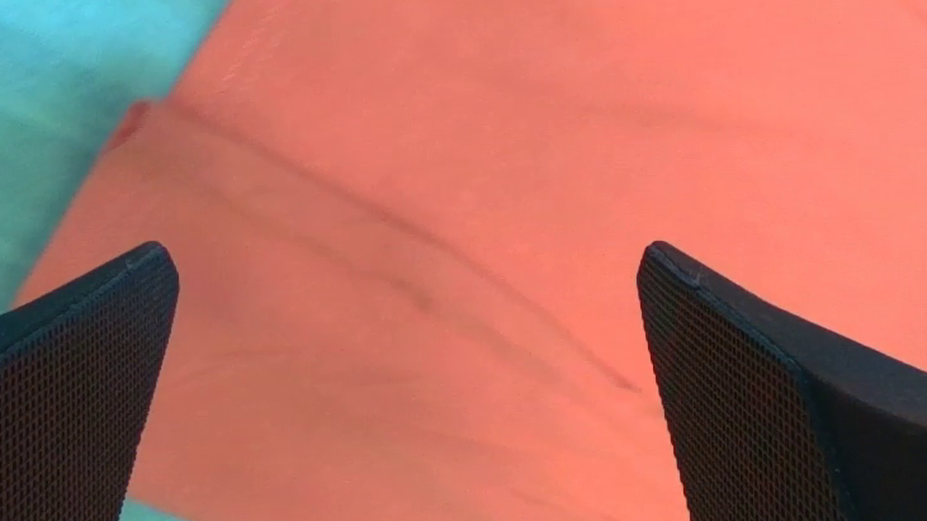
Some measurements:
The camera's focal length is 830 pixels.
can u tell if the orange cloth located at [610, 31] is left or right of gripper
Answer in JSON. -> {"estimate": "right"}
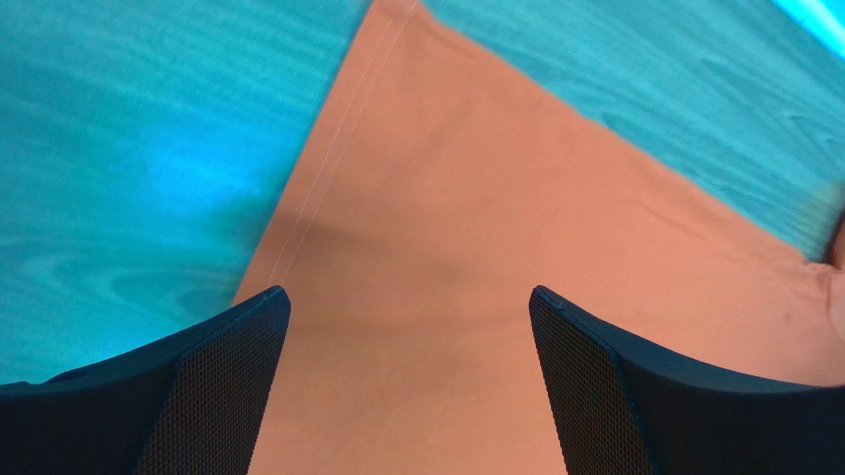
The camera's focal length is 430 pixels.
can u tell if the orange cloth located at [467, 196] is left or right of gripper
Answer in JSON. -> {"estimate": "right"}
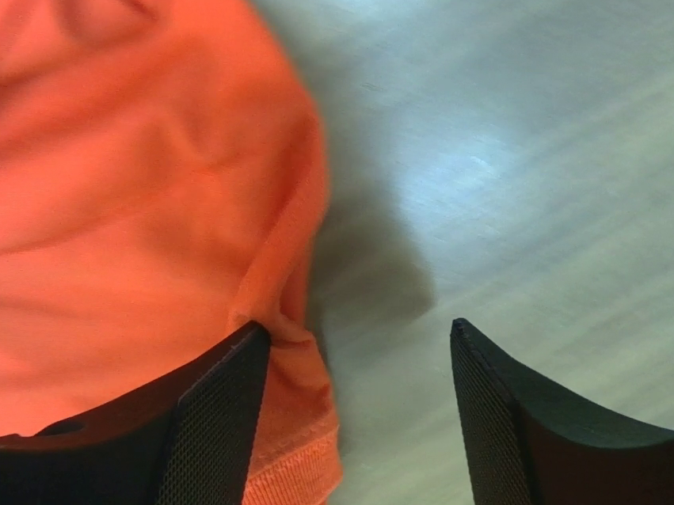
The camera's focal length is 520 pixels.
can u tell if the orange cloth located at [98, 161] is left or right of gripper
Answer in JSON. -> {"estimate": "left"}
